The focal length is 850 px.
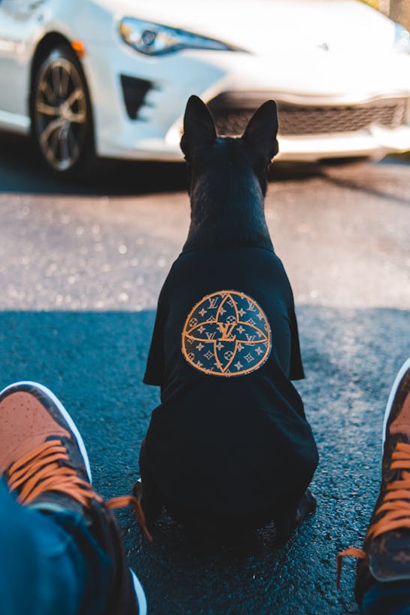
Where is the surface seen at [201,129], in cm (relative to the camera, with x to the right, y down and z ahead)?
(-1, -45, 216)

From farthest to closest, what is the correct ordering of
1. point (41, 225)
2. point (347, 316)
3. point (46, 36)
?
1. point (46, 36)
2. point (41, 225)
3. point (347, 316)

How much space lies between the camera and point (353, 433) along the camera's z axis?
2.52m

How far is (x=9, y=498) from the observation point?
1102 mm

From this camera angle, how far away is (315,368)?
2.97 metres

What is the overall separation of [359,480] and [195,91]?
3.08 m

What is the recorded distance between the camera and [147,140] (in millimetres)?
4948

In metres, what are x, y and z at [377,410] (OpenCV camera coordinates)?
(0.54, 0.33, 2.67)

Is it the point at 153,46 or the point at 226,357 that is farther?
the point at 153,46

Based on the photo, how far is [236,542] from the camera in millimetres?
1994

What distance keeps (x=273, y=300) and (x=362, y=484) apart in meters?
0.67

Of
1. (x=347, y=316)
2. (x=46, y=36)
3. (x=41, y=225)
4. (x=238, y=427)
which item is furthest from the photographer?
(x=46, y=36)

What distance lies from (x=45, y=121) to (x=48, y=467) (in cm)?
431

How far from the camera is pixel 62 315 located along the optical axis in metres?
3.45

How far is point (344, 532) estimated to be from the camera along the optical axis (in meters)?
2.05

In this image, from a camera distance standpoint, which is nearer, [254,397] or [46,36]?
[254,397]

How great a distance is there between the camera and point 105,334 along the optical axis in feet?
10.7

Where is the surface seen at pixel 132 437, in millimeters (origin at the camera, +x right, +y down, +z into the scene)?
(-211, 380, 2478)

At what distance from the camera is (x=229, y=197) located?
6.59 feet

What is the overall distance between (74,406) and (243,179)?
987 millimetres

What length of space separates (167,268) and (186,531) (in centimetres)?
212

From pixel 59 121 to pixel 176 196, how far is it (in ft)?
3.00

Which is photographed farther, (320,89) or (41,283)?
(320,89)
